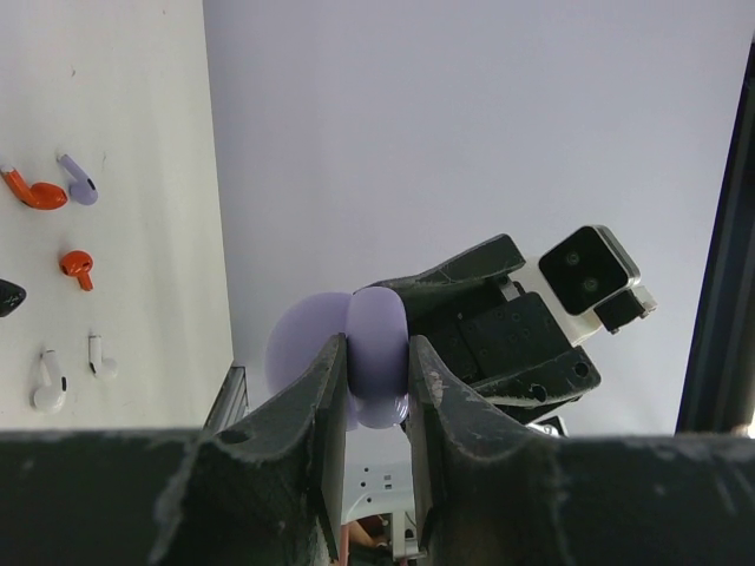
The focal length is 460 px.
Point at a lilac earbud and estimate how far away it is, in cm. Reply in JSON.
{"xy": [83, 189], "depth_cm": 27.5}
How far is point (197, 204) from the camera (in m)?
0.567
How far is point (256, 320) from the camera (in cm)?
80.8
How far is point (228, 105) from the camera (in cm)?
71.4
